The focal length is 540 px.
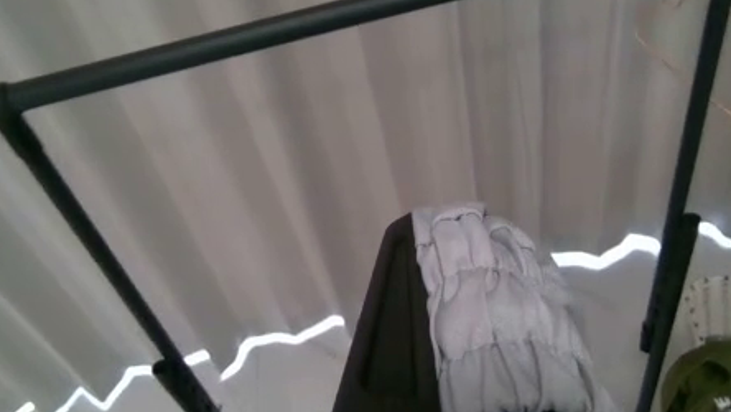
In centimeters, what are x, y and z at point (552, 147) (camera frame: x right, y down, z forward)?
(48.5, -14.9, 137.7)

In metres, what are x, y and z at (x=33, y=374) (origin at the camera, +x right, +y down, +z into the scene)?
(-0.963, 0.492, 1.542)

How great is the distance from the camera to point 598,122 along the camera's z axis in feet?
4.454

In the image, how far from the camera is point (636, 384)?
4.242ft

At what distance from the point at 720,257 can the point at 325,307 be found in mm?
1199

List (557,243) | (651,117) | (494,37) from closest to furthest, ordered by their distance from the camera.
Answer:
(494,37) < (651,117) < (557,243)

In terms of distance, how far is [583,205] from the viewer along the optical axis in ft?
4.962

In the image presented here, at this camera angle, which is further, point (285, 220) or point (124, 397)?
point (124, 397)

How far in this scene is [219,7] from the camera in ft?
3.560

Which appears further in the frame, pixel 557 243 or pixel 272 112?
pixel 557 243

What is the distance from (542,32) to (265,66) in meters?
0.610

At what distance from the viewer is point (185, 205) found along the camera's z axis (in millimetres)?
1332

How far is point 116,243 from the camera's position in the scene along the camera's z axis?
133.0cm

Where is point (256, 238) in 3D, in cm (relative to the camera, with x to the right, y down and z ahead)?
(-28.7, 8.8, 142.4)

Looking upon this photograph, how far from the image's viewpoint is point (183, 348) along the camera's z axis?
1613 mm

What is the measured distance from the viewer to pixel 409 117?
1281 mm

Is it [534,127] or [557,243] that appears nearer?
[534,127]

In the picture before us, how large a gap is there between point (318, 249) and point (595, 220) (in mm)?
813

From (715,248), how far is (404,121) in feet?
3.530

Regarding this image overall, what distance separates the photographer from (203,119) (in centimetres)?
121.1

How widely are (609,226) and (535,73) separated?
0.600 meters

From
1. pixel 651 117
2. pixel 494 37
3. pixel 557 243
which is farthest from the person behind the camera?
pixel 557 243

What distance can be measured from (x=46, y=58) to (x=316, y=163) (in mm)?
591
